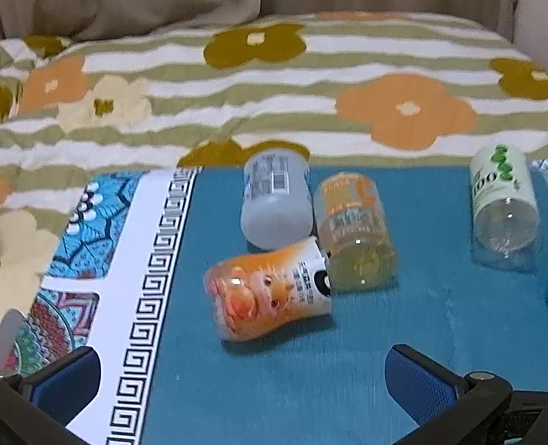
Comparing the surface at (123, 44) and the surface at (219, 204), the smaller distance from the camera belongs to the surface at (219, 204).
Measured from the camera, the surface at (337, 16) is 1.208 meters away.
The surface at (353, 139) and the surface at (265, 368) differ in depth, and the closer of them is the surface at (265, 368).
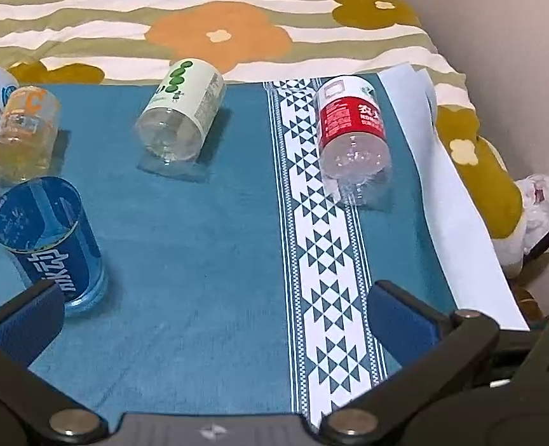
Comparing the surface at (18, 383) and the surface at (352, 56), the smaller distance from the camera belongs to the surface at (18, 383).
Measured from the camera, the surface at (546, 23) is 0.707 meters away.
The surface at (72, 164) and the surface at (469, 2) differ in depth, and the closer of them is the surface at (72, 164).
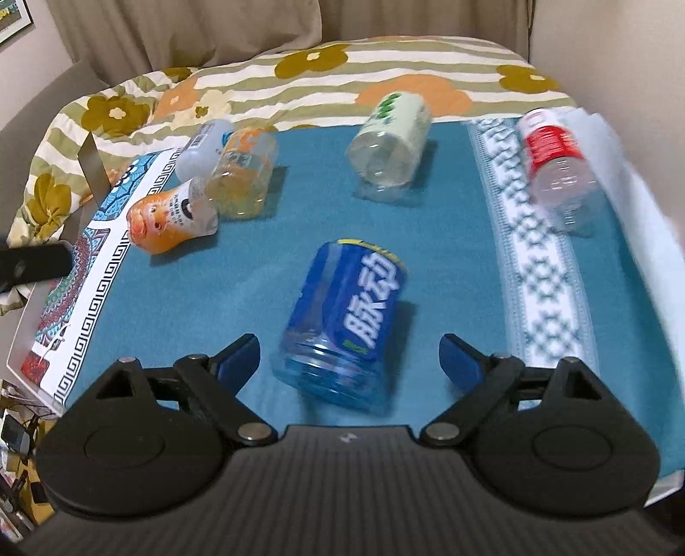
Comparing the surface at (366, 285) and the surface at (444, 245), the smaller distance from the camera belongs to the surface at (366, 285).
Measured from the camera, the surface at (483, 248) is 0.239 meters away.
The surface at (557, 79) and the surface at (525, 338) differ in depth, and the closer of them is the surface at (525, 338).
